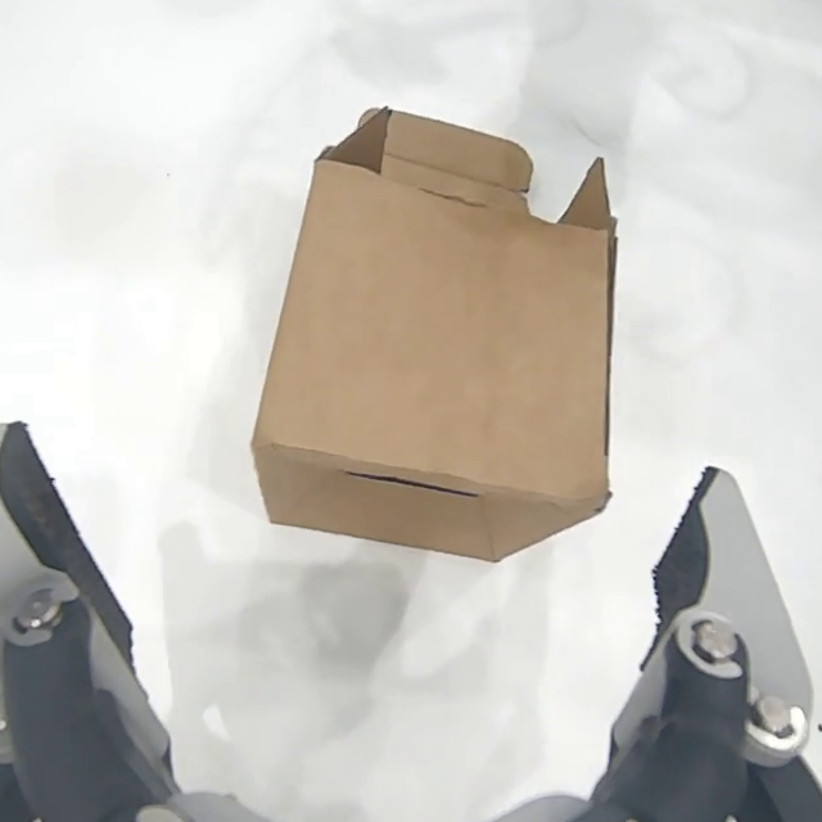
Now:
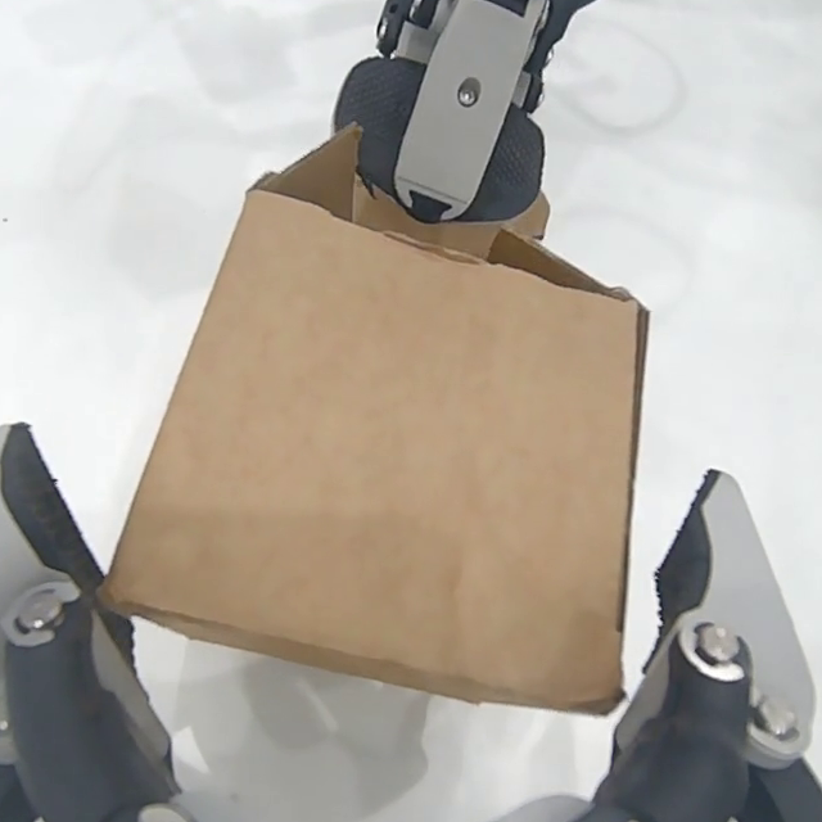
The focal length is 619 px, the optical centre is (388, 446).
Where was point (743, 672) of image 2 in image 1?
on the gripper
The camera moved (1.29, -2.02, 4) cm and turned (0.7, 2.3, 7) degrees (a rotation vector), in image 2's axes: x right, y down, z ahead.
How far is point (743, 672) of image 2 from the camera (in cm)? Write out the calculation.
Same point in image 1: it moves with the camera, so can't triangulate
Depth ≈ 8.0 cm
